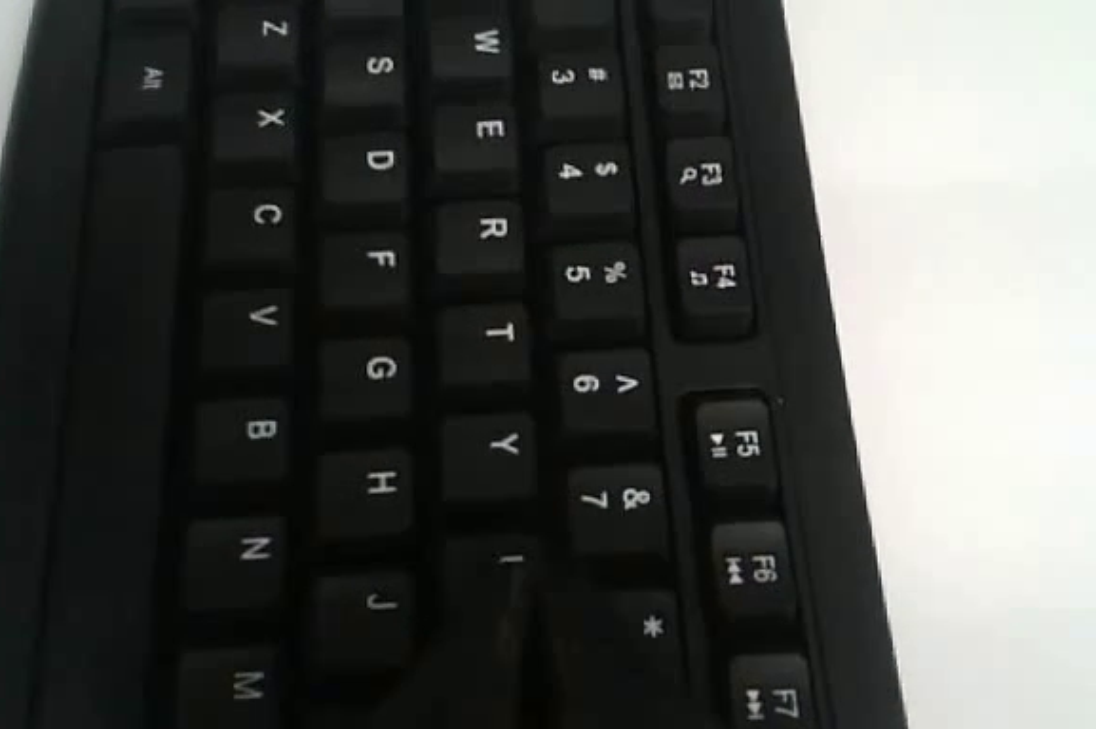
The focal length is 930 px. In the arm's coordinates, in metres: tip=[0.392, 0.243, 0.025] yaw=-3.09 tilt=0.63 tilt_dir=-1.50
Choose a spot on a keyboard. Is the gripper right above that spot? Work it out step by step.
Keyboard: at (377, 299)
Where the gripper would land: (532, 679)
Gap right in the picture: about -0.026 m
Gap up in the picture: about 0.059 m
Picture right, in the arm's axes = (cos(yaw), sin(yaw)) = (cos(-3.09), sin(-3.09)) = (-0.999, -0.052)
Picture up, in the arm's axes = (-sin(yaw), cos(yaw)) = (0.052, -0.999)
Move = gap right * picture right + gap up * picture up = -0.026 * (-0.999, -0.052) + 0.059 * (0.052, -0.999) = (0.029, -0.058) m
Goal = tip + move = (0.392, 0.243) + (0.029, -0.058) = (0.421, 0.185) m
Length of the move = sqrt(0.029^2 + (-0.058)^2) = 0.065 m
Lined up (within 0.02 m)? 0.065 >= 0.02, so no
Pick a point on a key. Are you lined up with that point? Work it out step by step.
Key: at (232, 574)
Where the gripper would land: (532, 679)
Gap right in the picture: about -0.044 m
Gap up in the picture: about 0.014 m
Picture right, in the arm's axes = (cos(yaw), sin(yaw)) = (cos(-3.09), sin(-3.09)) = (-0.999, -0.052)
Picture up, in the arm's axes = (-sin(yaw), cos(yaw)) = (0.052, -0.999)
Move = gap right * picture right + gap up * picture up = -0.044 * (-0.999, -0.052) + 0.014 * (0.052, -0.999) = (0.045, -0.012) m
Goal = tip + move = (0.392, 0.243) + (0.045, -0.012) = (0.437, 0.231) m
Length of the move = sqrt(0.045^2 + (-0.012)^2) = 0.047 m
Lined up (within 0.02 m)? 0.047 >= 0.02, so no
